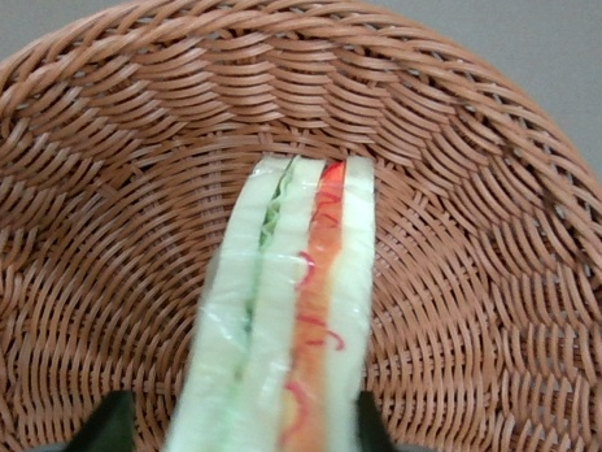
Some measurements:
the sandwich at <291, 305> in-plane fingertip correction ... 0.6 inches to the right; 1.3 inches up
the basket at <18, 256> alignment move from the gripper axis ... 3.9 inches to the left; 1.6 inches up
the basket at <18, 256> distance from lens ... 8.3 inches
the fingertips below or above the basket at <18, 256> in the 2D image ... below
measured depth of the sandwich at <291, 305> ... 6.5 inches
